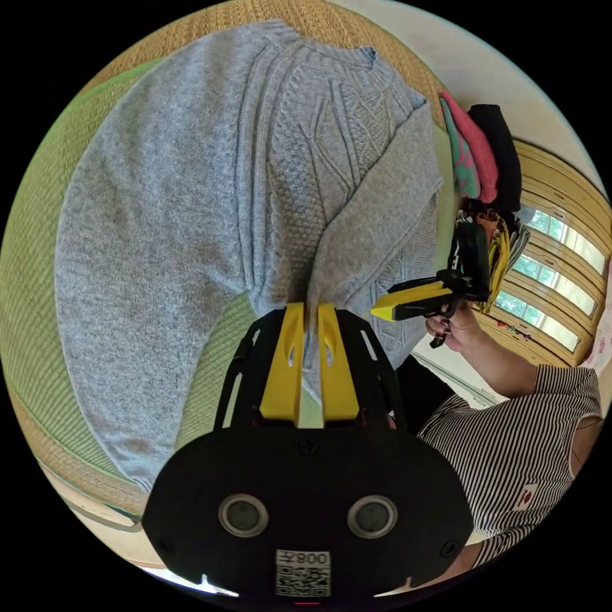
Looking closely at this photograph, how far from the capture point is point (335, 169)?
0.15 meters

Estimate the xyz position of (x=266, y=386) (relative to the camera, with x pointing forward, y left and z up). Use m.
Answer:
(0.072, 0.018, -0.032)

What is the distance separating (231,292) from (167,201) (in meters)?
0.09

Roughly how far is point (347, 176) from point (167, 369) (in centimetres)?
27.0

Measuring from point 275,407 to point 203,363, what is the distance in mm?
137

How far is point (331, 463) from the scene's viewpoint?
4.2 cm

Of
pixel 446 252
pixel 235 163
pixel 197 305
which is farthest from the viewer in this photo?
pixel 446 252

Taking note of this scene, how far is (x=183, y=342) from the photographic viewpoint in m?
0.13

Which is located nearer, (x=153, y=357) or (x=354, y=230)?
(x=153, y=357)

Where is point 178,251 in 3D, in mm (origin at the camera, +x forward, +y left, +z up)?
(107, 96, 45)

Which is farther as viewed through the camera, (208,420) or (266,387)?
(208,420)

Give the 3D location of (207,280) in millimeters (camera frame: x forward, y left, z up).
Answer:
(129, 81, 26)

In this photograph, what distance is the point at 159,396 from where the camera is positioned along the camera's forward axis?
13.4cm

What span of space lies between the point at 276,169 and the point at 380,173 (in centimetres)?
14.8

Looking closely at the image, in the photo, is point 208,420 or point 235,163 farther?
point 208,420

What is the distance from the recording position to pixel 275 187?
0.405 ft

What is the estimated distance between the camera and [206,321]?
0.14 m

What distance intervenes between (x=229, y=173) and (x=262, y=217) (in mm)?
44

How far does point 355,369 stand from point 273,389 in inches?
1.50

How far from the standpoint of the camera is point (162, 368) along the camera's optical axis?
129mm

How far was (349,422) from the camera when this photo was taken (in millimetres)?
61

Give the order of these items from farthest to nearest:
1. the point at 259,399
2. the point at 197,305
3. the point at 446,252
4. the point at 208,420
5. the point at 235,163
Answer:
the point at 446,252 → the point at 208,420 → the point at 197,305 → the point at 235,163 → the point at 259,399

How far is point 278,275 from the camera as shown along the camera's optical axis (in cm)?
15.3
